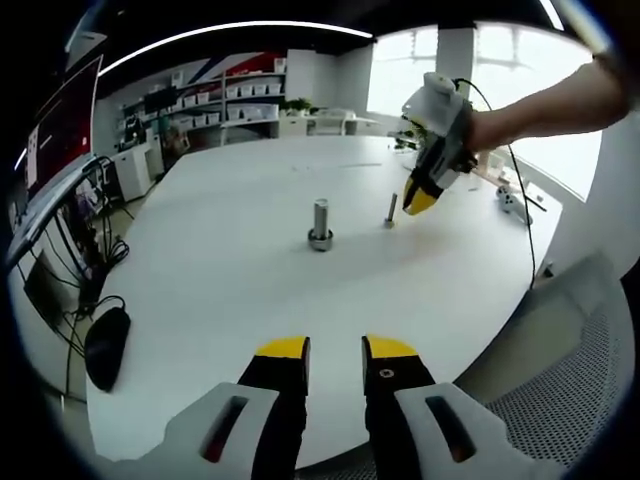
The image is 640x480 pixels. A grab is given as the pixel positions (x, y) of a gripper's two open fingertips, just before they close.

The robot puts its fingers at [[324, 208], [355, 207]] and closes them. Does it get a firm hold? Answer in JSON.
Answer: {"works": false, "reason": "misses"}

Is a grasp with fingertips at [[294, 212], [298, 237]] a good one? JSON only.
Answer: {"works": false, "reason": "misses"}

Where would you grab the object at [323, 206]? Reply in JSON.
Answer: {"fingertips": [[302, 223], [338, 222]]}

